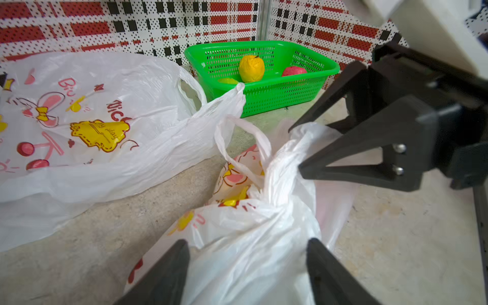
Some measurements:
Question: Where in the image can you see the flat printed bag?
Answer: [105, 79]

